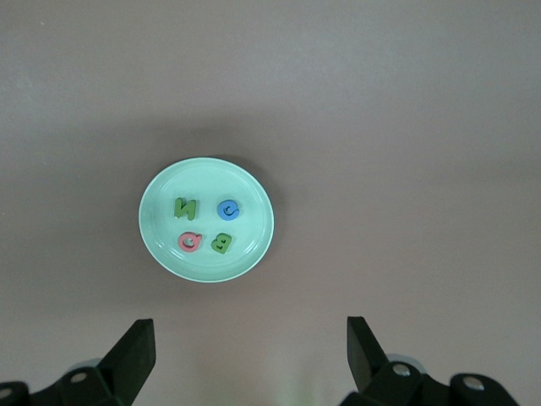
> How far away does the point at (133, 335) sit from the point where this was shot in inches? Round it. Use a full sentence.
The estimated depth of the point at (133, 335) from the camera is 5 inches.
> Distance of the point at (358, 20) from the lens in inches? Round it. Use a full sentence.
In camera coordinates, the point at (358, 20) has a depth of 17 inches.
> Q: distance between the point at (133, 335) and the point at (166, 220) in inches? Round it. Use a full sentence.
The distance from the point at (133, 335) to the point at (166, 220) is 15 inches.
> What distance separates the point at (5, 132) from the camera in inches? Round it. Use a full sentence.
The distance from the camera to the point at (5, 132) is 18 inches.
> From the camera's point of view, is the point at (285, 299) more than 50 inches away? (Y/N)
N
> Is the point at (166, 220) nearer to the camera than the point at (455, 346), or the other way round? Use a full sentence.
Between the point at (455, 346) and the point at (166, 220), the one more in the foreground is the point at (166, 220).
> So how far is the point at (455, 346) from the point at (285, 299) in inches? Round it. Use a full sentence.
The point at (455, 346) and the point at (285, 299) sit about 13 inches from each other.
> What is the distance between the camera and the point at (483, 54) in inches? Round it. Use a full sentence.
The range from the camera to the point at (483, 54) is 18 inches.
